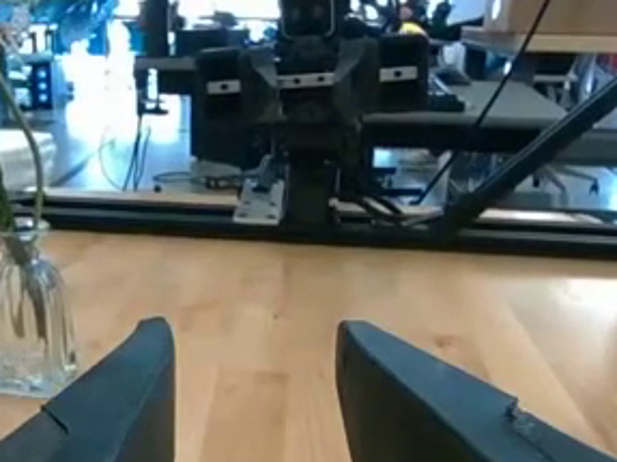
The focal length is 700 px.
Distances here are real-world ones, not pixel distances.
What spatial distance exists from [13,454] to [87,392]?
15 millimetres

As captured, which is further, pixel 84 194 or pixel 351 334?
pixel 84 194

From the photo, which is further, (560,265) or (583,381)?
(560,265)

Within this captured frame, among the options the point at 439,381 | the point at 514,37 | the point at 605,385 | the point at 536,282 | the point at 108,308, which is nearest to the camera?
the point at 439,381

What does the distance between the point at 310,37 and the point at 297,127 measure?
0.517 ft

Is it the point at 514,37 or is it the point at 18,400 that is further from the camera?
the point at 514,37

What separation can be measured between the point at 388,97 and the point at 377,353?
51.9cm

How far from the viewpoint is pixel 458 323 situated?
59.1cm

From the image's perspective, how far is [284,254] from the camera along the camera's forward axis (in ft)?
2.385

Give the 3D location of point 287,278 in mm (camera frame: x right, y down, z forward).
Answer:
(-23, 45, 660)

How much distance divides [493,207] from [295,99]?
29.1 centimetres

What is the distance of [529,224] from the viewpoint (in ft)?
2.668

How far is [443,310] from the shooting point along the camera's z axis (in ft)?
2.012

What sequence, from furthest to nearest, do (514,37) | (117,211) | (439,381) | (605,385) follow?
(514,37), (117,211), (605,385), (439,381)

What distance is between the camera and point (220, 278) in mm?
649

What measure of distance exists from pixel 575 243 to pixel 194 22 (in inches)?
34.03

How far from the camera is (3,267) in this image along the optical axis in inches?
16.57

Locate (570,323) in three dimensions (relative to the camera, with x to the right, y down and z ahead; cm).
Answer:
(21.0, 7.6, 60.7)

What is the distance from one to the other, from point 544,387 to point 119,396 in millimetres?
467

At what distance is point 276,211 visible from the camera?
79.5 cm

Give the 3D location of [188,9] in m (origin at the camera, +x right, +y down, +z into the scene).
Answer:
(-0.234, -0.426, 1.328)

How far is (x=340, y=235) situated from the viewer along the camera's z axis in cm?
76.2

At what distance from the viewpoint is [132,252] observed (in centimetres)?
70.5
